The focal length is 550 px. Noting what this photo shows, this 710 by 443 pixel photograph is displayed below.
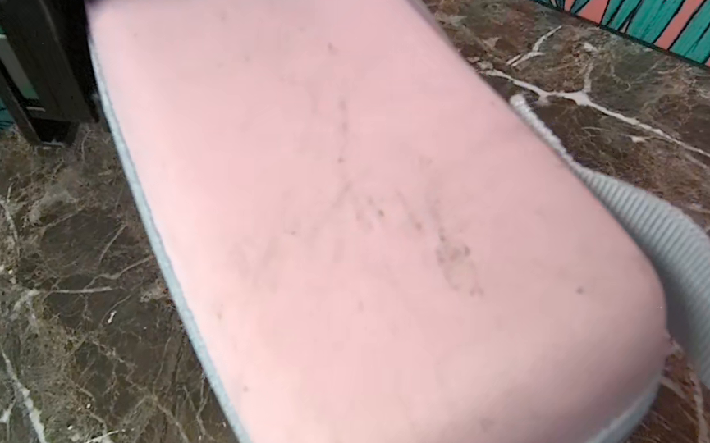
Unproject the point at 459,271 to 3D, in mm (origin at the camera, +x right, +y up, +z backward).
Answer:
(18, -8, -99)

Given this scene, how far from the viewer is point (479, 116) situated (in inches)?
4.64

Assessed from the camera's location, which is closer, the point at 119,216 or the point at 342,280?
the point at 342,280

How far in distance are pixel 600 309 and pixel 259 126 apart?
0.236 ft

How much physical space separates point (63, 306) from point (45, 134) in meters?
0.23

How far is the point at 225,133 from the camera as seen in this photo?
0.375 ft

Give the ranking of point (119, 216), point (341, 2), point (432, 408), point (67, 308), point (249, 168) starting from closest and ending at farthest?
point (432, 408) < point (249, 168) < point (341, 2) < point (67, 308) < point (119, 216)

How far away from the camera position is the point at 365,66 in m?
0.12

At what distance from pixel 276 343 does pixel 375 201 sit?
0.03 metres

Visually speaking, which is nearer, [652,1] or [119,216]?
[119,216]

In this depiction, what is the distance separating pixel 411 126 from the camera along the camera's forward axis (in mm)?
116

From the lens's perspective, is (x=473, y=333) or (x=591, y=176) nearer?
(x=473, y=333)

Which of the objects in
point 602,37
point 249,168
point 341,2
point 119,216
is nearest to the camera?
point 249,168

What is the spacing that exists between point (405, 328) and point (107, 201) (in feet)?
1.29

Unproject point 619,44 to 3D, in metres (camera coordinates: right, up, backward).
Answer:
(0.220, 0.137, -0.482)

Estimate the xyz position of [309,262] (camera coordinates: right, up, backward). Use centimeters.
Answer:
(-0.8, -0.7, -10.0)

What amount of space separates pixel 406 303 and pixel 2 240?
0.42m

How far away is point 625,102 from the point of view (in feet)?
1.42

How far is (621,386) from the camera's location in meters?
0.09

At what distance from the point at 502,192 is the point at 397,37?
0.146 ft

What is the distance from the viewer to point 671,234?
0.11 m

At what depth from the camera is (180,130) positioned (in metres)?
0.12

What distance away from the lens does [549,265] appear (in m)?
0.10
